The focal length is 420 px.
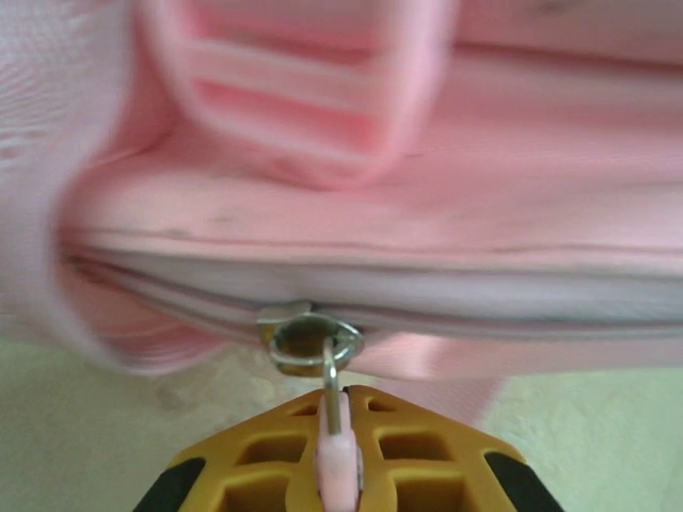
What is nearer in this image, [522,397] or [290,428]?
[290,428]

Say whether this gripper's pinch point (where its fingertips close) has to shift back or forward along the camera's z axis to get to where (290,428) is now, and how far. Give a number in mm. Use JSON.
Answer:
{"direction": "back", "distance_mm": 22}

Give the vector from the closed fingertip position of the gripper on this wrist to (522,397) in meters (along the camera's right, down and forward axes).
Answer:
(0.097, 0.041, 0.123)

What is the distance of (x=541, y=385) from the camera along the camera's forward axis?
22.8cm

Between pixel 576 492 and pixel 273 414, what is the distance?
0.19 m

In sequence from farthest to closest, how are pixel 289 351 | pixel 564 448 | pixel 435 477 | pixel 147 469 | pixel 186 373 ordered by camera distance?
pixel 564 448 > pixel 186 373 > pixel 147 469 > pixel 289 351 > pixel 435 477

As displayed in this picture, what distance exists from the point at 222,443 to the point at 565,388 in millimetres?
228

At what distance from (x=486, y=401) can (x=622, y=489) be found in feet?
0.27

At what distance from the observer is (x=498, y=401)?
210 mm

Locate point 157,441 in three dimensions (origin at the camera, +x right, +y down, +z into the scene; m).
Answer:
(-0.061, 0.064, 0.139)

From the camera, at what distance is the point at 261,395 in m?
0.16

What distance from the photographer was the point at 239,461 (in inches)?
2.50

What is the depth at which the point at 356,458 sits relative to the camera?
0.198 feet

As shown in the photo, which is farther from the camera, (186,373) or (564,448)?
(564,448)

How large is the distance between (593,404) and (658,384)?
74 mm

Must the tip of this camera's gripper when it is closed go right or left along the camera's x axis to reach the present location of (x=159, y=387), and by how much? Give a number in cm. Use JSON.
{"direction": "left", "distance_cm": 6.5}

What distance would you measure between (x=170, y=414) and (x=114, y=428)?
18mm

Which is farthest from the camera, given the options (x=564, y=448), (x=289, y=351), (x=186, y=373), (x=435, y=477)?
(x=564, y=448)

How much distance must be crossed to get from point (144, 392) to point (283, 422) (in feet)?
0.32

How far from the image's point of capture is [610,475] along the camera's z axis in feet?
0.69

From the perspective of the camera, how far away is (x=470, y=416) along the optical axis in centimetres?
20.0

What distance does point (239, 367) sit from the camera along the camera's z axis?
0.17m

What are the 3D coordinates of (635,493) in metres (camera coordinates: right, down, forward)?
(0.151, 0.122, 0.209)

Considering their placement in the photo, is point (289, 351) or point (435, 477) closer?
point (435, 477)

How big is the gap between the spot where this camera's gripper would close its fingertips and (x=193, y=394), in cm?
8.2

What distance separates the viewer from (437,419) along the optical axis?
0.07 meters

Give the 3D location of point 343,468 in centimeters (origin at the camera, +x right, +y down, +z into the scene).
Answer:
(0.1, 3.0, 5.8)
